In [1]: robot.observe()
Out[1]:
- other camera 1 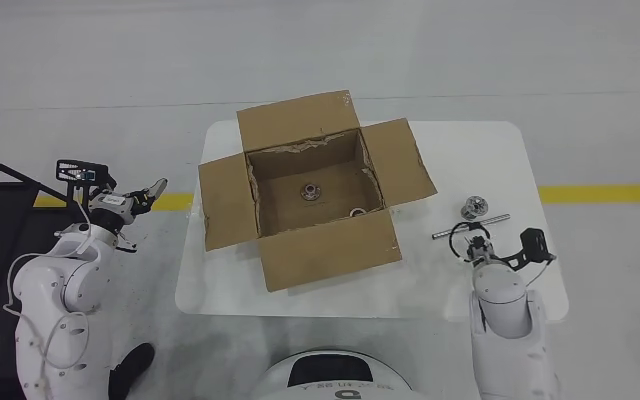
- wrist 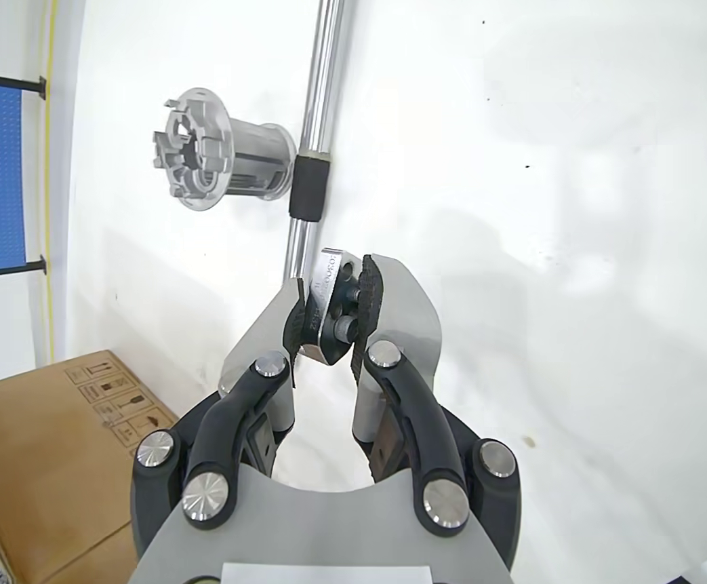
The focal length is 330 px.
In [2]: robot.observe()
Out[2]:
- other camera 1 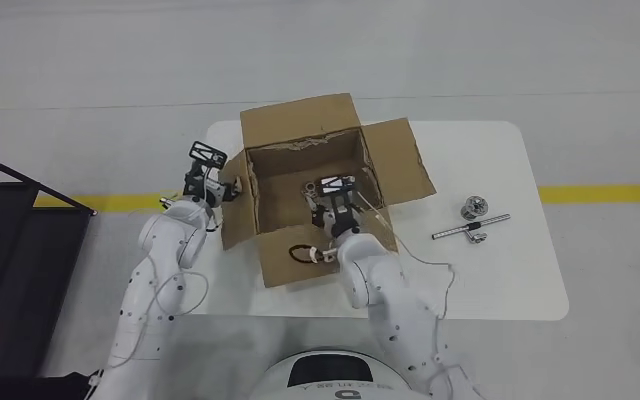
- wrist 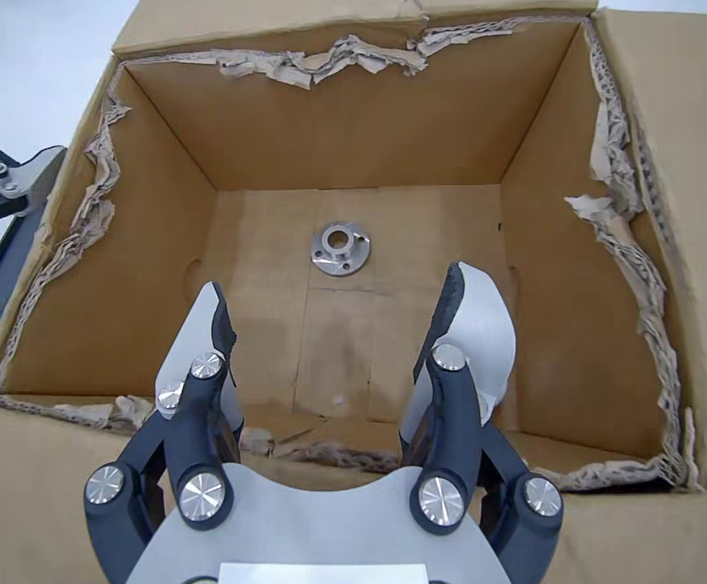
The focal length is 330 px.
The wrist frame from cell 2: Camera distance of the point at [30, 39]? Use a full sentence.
The z-distance from the camera to the point at [30, 39] is 168.3 cm.
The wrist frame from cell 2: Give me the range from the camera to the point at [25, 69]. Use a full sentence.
From the lens, the point at [25, 69] is about 157.9 cm away.
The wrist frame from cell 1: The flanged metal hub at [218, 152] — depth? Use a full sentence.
Judging by eye, the flanged metal hub at [218, 152] is 14.0 cm from the camera.
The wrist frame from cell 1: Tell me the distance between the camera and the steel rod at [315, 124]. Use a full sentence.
The distance between the lens and the steel rod at [315, 124] is 15.7 cm.
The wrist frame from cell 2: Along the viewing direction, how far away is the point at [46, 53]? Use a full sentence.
From where the picture was taken, the point at [46, 53] is about 159.9 cm away.
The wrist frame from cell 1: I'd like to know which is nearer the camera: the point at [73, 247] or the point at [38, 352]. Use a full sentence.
For the point at [73, 247] versus the point at [38, 352], closer to the camera is the point at [73, 247].
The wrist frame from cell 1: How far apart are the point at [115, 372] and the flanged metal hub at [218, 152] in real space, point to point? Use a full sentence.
From the point at [115, 372] to the flanged metal hub at [218, 152] it is 33.4 cm.
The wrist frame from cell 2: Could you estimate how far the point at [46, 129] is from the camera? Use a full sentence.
The depth of the point at [46, 129] is 138.8 cm.
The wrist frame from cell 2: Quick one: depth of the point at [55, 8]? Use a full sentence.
From the lens, the point at [55, 8] is about 176.4 cm away.
